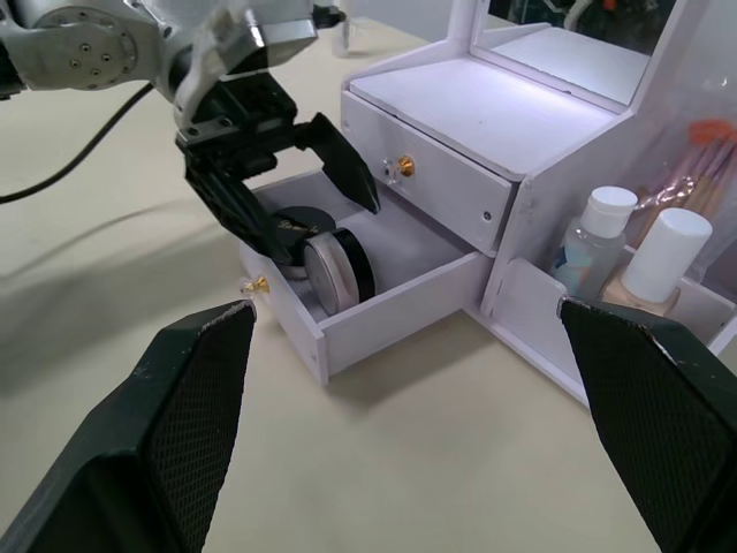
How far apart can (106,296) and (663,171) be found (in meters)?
0.391

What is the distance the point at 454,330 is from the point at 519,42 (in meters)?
0.277

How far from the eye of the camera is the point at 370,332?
26.7 centimetres

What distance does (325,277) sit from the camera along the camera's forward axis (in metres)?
0.271

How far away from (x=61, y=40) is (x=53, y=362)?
0.186m

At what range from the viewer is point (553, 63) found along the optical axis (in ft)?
1.196

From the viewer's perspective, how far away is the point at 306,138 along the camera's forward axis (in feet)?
0.968

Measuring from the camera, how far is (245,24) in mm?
198

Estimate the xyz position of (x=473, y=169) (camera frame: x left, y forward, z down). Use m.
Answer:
(-0.060, 0.260, -0.057)

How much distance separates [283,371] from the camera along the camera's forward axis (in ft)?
0.935

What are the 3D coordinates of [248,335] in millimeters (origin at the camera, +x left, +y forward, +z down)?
(25, 93, 13)

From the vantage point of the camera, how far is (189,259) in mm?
351

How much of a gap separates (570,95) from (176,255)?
0.321 meters

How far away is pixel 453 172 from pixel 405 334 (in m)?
0.106

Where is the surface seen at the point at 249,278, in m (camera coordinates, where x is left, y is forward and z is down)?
(0.089, 0.341, 0.006)

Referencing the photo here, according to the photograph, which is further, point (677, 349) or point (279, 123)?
point (279, 123)

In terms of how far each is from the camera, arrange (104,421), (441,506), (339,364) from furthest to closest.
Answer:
(339,364), (441,506), (104,421)

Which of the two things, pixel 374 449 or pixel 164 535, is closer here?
pixel 164 535

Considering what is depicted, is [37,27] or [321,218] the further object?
[321,218]

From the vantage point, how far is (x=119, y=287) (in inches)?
12.87

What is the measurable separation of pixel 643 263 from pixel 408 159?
14.9 cm

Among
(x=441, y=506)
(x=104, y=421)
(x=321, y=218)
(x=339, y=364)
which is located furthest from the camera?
(x=321, y=218)

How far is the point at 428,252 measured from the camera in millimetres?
350
